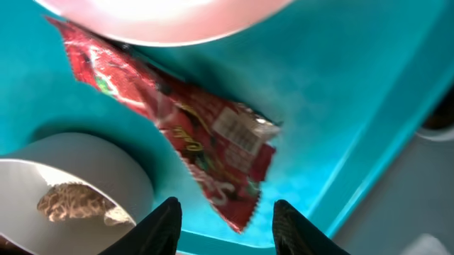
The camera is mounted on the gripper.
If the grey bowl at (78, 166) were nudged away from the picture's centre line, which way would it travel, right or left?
left
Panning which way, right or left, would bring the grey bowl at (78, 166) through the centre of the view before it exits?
left
